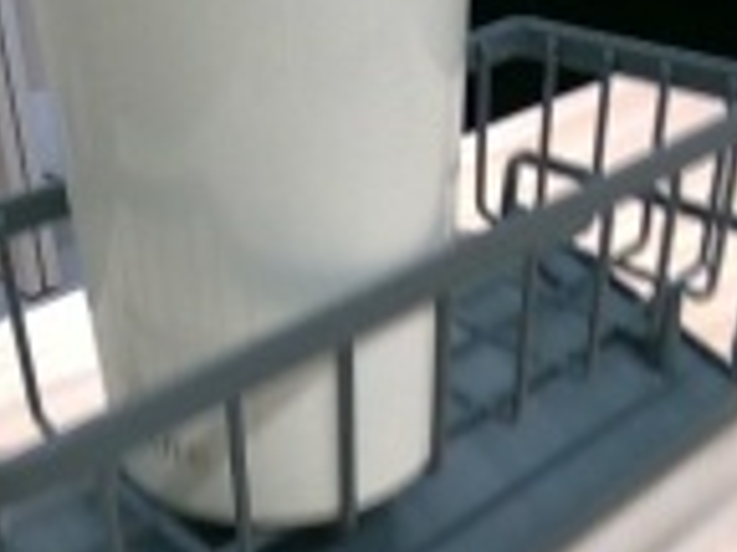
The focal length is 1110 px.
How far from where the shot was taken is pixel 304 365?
21.8 cm

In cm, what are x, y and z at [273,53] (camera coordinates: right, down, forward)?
(-1.6, -3.6, 18.5)

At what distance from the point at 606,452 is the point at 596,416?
13 mm

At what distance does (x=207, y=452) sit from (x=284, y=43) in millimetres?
87

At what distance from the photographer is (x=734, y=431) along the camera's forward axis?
35.0 cm

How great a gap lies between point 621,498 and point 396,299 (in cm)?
13.3

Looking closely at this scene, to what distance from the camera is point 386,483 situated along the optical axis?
0.794 feet

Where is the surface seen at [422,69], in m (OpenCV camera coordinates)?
(0.009, -0.037, 0.201)

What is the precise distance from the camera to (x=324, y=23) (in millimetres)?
185

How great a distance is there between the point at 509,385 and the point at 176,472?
0.124 m

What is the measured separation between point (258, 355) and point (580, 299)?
18.9 centimetres

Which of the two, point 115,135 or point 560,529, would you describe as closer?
point 115,135

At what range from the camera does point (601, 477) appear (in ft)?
1.006

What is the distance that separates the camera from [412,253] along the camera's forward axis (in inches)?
8.61

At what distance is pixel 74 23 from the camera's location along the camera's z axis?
7.51 inches

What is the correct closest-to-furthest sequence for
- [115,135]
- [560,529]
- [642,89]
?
[115,135]
[560,529]
[642,89]

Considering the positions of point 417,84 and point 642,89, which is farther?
point 642,89

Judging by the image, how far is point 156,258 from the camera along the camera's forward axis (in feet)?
0.676

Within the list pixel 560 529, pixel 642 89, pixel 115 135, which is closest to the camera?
pixel 115 135

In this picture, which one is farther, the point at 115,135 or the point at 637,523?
the point at 637,523

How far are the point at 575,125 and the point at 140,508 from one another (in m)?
0.402

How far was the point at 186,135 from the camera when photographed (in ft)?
0.629

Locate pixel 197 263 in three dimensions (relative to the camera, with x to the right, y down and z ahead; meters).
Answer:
(-0.032, -0.002, 0.204)
